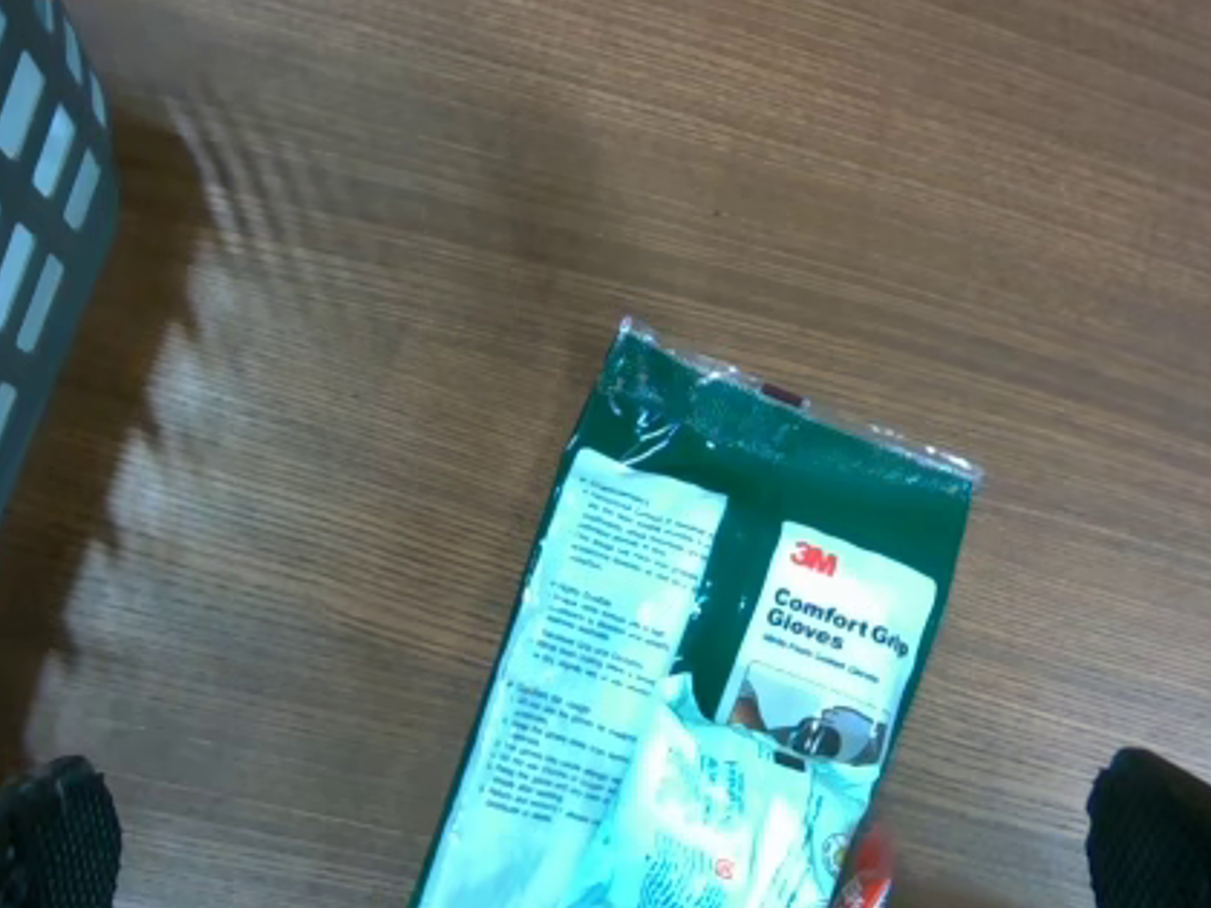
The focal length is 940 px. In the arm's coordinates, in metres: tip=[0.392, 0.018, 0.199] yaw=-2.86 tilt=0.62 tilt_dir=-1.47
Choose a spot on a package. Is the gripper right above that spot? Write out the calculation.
Package: at (739, 566)
Going straight down, the gripper lands at: (521, 680)
Gap right in the picture ≈ 0.069 m
Gap up in the picture ≈ 0.036 m
Picture right, in the arm's axes = (cos(yaw), sin(yaw)) = (cos(-2.86), sin(-2.86)) = (-0.961, -0.278)
Picture up, in the arm's axes = (-sin(yaw), cos(yaw)) = (0.278, -0.961)
Move = gap right * picture right + gap up * picture up = 0.069 * (-0.961, -0.278) + 0.036 * (0.278, -0.961) = (-0.056, -0.054) m
Goal = tip + move = (0.392, 0.018) + (-0.056, -0.054) = (0.336, -0.036) m
Length of the move = sqrt((-0.056)^2 + (-0.054)^2) = 0.078 m
Lined up (within 0.02 m)? 0.078 >= 0.02, so no
